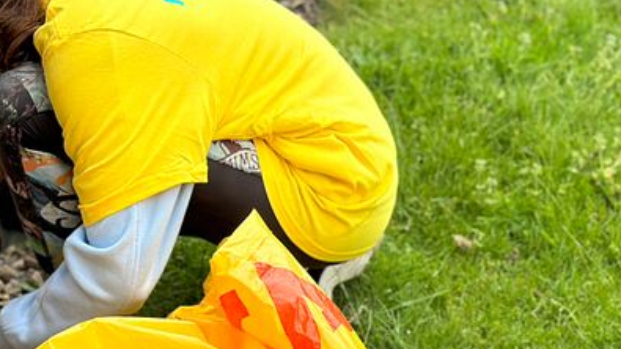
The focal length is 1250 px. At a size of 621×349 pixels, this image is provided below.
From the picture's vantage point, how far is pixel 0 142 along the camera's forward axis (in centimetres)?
236

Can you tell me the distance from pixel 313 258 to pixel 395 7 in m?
1.48

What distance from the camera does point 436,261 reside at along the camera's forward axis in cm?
298

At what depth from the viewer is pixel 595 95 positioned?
11.4 ft

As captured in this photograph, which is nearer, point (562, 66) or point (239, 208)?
point (239, 208)

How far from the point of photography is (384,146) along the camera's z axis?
257 centimetres

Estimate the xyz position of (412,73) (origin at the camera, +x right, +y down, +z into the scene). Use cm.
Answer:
(29, -29, 355)

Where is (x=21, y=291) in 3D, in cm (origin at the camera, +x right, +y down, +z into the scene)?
(-69, 28, 298)

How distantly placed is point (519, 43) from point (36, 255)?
5.45 feet

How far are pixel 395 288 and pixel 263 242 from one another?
789mm

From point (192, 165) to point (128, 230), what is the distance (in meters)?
0.16

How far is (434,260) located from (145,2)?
1.08 m

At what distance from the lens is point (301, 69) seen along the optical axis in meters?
2.47

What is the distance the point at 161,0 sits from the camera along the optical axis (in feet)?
7.45

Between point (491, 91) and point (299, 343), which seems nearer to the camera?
point (299, 343)

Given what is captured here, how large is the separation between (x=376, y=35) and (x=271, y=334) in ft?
5.99

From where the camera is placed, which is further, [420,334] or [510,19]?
[510,19]

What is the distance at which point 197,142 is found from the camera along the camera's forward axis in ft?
7.34

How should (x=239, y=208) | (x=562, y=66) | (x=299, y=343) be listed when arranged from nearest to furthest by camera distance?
(x=299, y=343), (x=239, y=208), (x=562, y=66)

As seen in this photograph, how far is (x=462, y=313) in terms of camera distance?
2834 millimetres

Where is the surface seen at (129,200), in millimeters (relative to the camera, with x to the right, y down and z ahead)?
(-312, 45, 2158)

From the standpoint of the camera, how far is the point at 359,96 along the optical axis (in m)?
2.58

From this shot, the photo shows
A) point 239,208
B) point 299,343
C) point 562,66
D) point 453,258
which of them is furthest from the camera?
point 562,66
